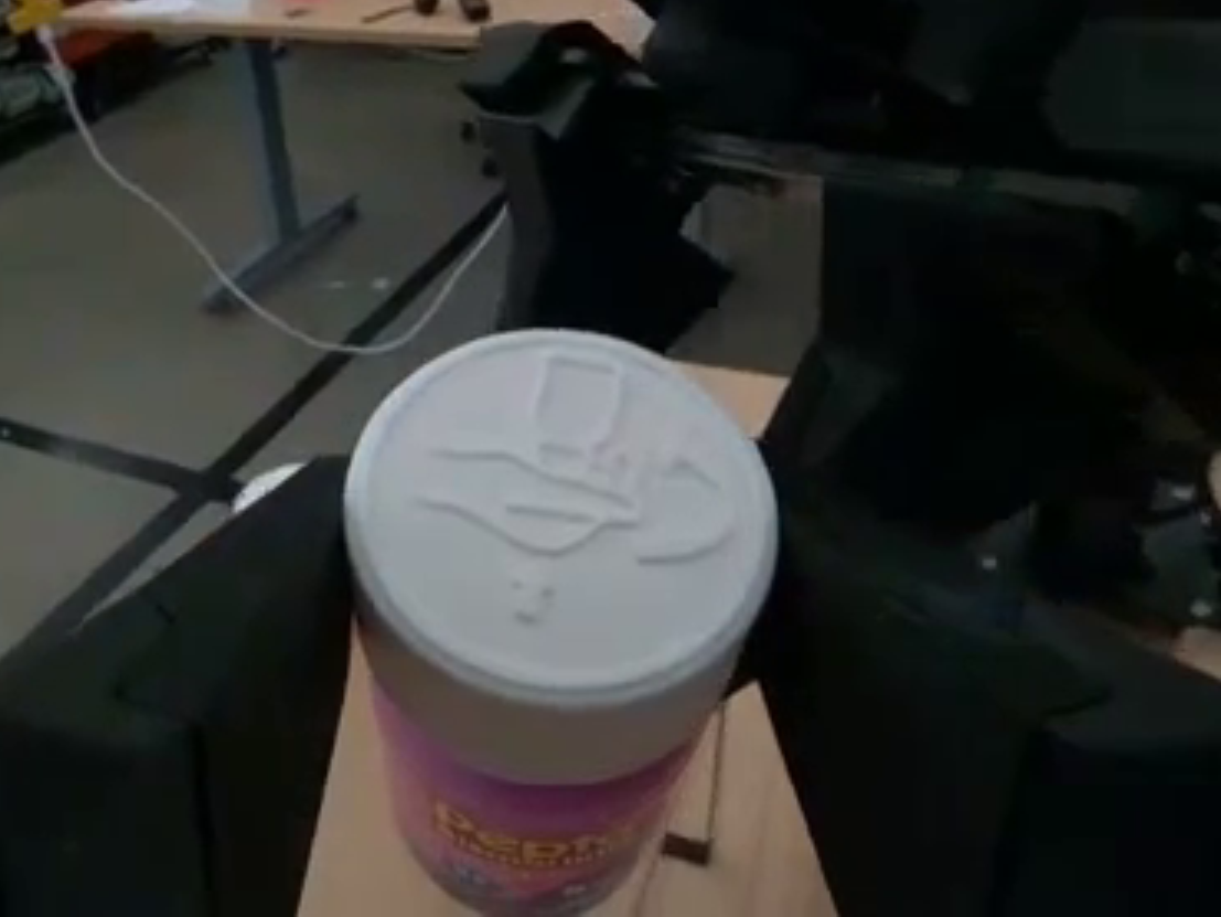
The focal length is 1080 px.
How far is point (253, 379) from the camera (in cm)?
252.5
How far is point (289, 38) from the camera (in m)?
2.368
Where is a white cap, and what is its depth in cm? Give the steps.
Pixel: (560, 501)
Opposite edges: (345, 519), (775, 519)
Size in pixels = 775 - 345 = 430 px
Actual size ≈ 3.7 cm
Distance from the camera = focal length · actual size / size in pixels = 1080 · 3.7 / 430 = 9.3 cm
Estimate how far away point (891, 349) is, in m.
0.134
